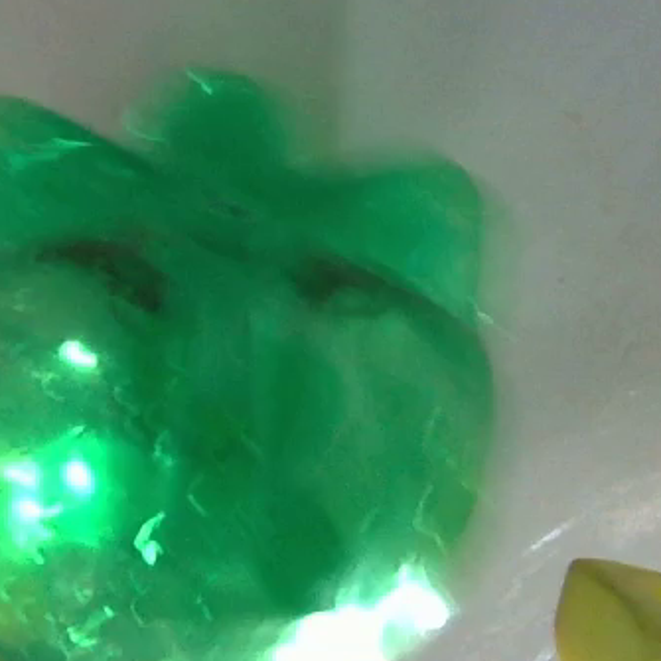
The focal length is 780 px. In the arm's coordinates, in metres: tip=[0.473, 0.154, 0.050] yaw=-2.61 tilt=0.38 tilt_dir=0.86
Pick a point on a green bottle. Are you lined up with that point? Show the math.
Green bottle: pixel (186, 373)
Spot straight below the gripper: (240, 596)
Error right in the picture ≈ -0.009 m
Error up in the picture ≈ 0.028 m
Picture right, in the arm's axes = (cos(yaw), sin(yaw)) = (cos(-2.61), sin(-2.61)) = (-0.862, -0.507)
Picture up, in the arm's axes = (-sin(yaw), cos(yaw)) = (0.507, -0.862)
Move = error right * picture right + error up * picture up = -0.009 * (-0.862, -0.507) + 0.028 * (0.507, -0.862) = (0.022, -0.020) m
New position = tip + move = (0.473, 0.154) + (0.022, -0.020) = (0.495, 0.134) m
Distance to move = sqrt(0.022^2 + (-0.020)^2) = 0.030 m
Lined up (within 0.02 m)? 0.030 >= 0.02, so no
